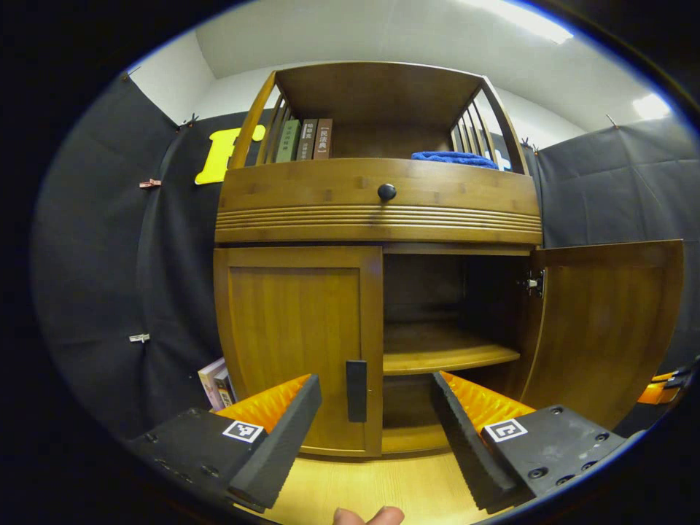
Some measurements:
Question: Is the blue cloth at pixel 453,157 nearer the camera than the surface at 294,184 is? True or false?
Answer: false

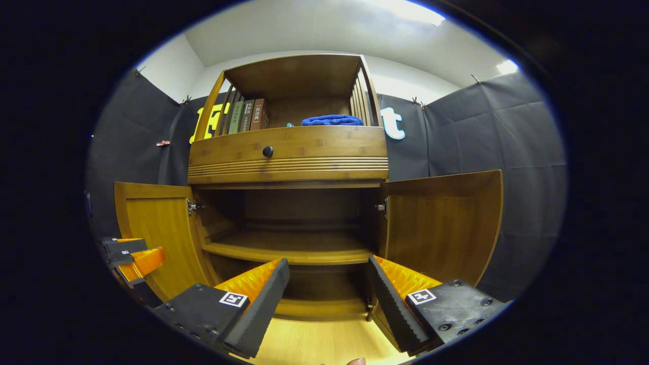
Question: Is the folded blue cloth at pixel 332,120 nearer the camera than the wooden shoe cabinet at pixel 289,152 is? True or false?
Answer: false

